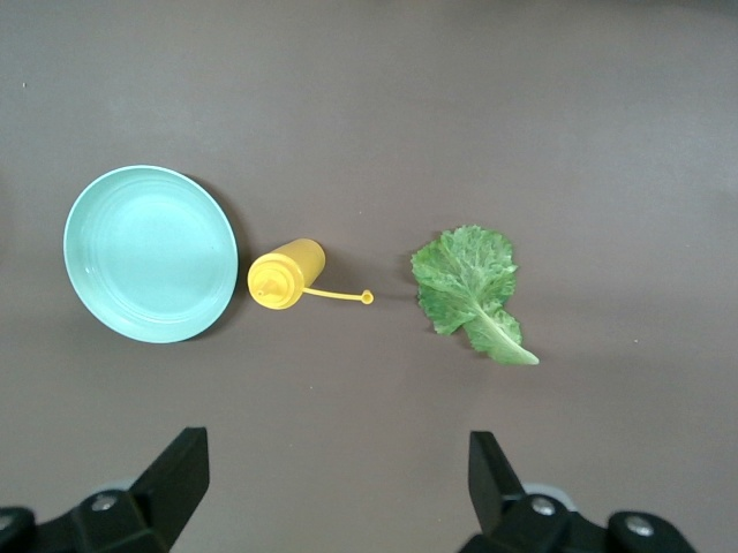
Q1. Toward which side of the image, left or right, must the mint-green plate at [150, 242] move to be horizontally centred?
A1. Right

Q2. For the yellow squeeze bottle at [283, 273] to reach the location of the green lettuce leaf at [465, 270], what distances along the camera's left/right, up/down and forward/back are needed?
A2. Right by 17.3 cm; up by 0.5 cm; forward by 12.3 cm

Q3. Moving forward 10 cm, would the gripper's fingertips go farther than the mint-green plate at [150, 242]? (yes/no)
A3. No

